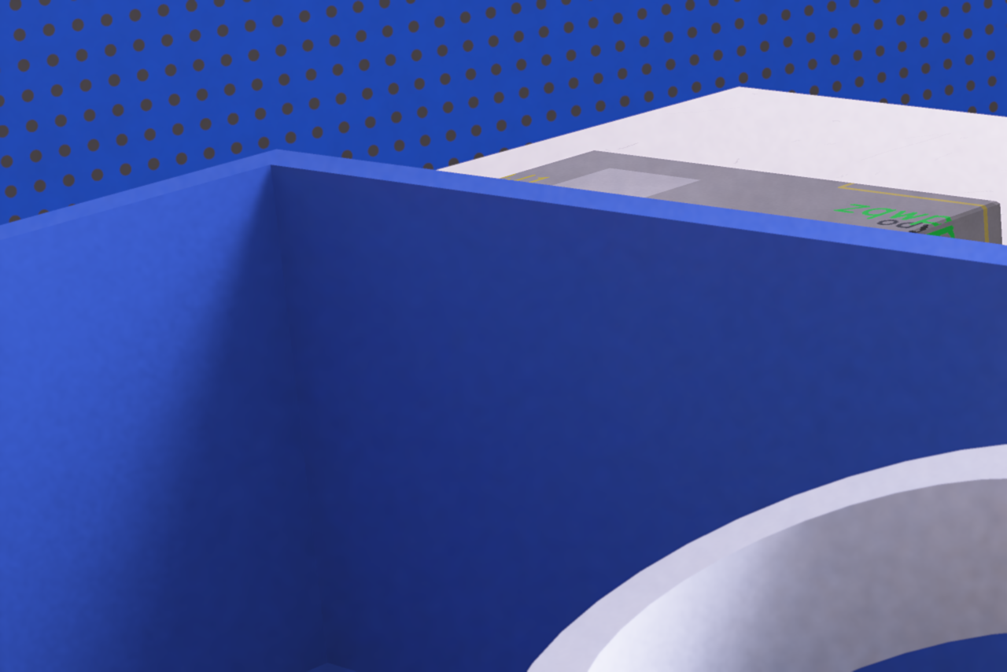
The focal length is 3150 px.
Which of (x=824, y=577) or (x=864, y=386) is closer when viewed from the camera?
(x=824, y=577)

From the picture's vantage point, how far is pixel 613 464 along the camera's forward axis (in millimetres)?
635

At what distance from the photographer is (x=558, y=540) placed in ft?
2.142

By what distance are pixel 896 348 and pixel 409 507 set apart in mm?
150

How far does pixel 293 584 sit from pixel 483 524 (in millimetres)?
62

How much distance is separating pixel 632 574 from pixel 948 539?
8.02 inches

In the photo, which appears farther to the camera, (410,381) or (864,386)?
(410,381)

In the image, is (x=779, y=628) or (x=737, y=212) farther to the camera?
(x=737, y=212)

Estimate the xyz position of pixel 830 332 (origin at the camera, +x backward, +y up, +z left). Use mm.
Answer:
(-583, 1, -61)

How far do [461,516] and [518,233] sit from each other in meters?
0.070

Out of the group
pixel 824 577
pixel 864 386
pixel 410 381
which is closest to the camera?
pixel 824 577

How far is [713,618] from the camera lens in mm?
441

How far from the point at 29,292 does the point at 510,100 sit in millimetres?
3732

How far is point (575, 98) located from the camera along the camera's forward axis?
441.4 centimetres

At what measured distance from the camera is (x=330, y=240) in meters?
0.682

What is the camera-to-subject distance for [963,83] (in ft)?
15.488

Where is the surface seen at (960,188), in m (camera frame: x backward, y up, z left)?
(-1.127, 0.053, -0.163)

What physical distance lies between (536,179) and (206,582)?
26.5 centimetres

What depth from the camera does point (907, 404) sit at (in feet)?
1.883

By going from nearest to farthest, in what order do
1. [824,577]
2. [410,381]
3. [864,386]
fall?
1. [824,577]
2. [864,386]
3. [410,381]

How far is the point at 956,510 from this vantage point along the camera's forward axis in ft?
1.434

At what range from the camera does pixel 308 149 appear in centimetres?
423.6

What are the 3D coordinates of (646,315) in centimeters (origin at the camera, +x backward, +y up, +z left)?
(-61.7, 0.4, -2.8)
